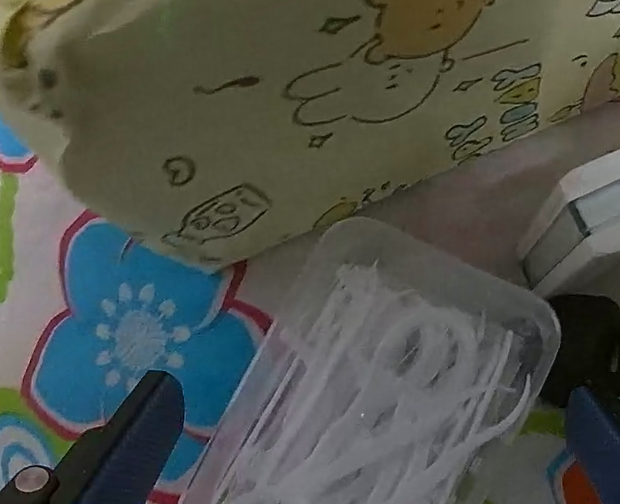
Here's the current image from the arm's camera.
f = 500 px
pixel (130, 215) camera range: 88mm.
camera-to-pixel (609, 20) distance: 85mm.
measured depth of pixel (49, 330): 145mm.
